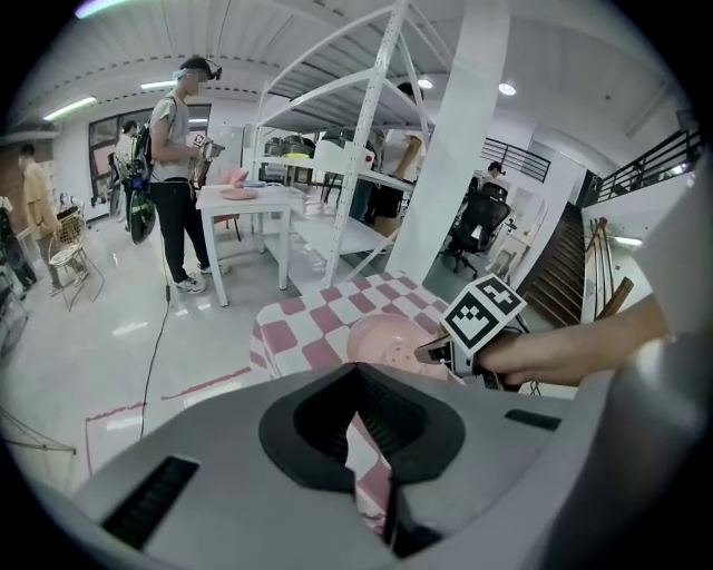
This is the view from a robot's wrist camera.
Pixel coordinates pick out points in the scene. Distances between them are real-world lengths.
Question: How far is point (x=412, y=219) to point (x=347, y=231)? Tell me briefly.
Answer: Roughly 46.3 centimetres.

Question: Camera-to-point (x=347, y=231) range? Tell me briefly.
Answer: Point (x=347, y=231) sits about 116.4 centimetres away.

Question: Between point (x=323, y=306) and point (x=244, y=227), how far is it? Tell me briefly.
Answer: Close to 250.6 centimetres.

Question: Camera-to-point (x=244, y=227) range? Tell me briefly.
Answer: I'd say 221.7 centimetres.

